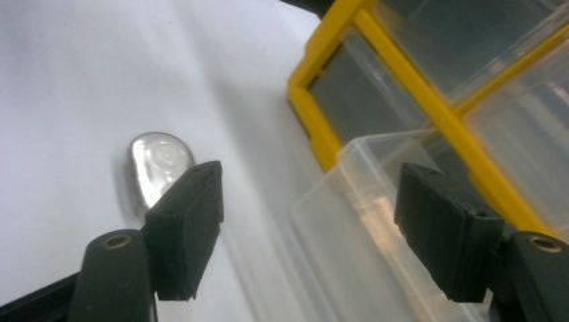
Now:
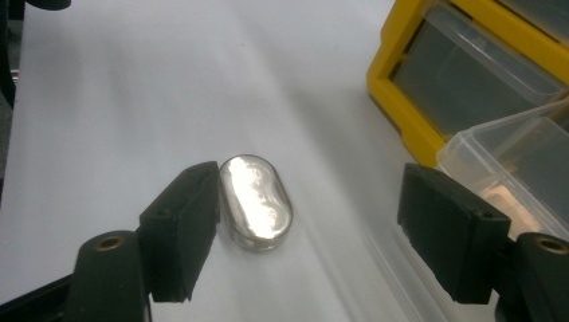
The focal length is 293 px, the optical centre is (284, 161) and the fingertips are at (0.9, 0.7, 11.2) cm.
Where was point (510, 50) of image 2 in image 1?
[399, 84]
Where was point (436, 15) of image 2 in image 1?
[352, 43]
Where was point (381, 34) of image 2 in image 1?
[305, 47]
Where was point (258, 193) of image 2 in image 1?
[169, 173]
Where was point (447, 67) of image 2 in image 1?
[354, 89]
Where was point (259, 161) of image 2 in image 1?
[175, 142]
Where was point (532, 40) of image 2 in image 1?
[414, 80]
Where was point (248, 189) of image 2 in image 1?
[160, 167]
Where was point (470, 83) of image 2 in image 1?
[369, 105]
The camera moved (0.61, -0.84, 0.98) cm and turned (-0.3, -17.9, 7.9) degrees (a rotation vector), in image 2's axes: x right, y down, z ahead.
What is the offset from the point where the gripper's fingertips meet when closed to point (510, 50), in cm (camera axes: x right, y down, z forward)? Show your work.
In image 1: (399, 84)
Lens distortion: small
Corrected for the turn = (399, 84) rotated by (0.3, 17.9, -7.9) degrees = (508, 42)
Shift in y = 42 - 50 = -8 px, too small to triangulate
Depth by eye ≈ 18.4 cm
Right of the camera ≈ 14.4 cm
Down from the camera ≈ -7.1 cm
Offset = (right, down, depth) - fingertips = (14.4, -7.1, 18.4) - (0.9, 0.7, 11.2) = (13.5, -7.8, 7.2) cm
Between the fingers? no
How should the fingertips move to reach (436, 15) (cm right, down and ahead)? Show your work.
In image 1: (352, 43)
Lens distortion: small
Corrected for the turn = (352, 43) rotated by (0.3, 17.9, -7.9) degrees = (439, 10)
Shift in y = 10 - 15 = -5 px, too small to triangulate
Depth by eye ≈ 21.8 cm
Right of the camera ≈ 11.5 cm
Down from the camera ≈ -11.0 cm
Offset = (right, down, depth) - fingertips = (11.5, -11.0, 21.8) - (0.9, 0.7, 11.2) = (10.6, -11.7, 10.6) cm
Between the fingers? no
